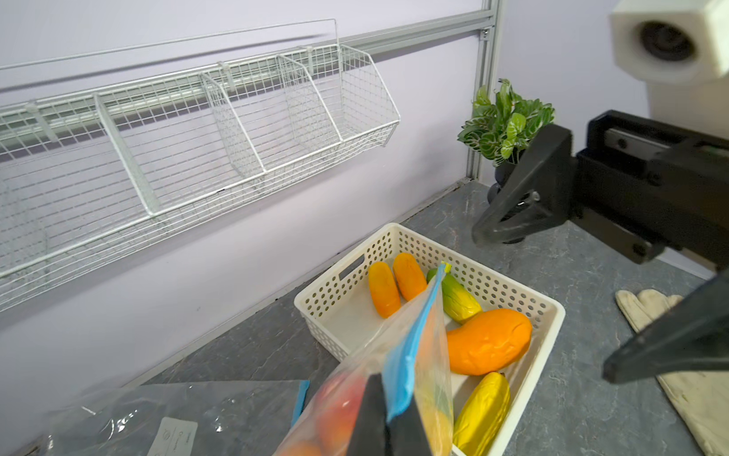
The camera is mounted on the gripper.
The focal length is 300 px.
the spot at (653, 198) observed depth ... 5 inches
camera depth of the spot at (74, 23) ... 13 inches
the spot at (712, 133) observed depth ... 5 inches
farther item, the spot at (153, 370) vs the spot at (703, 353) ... the spot at (153, 370)
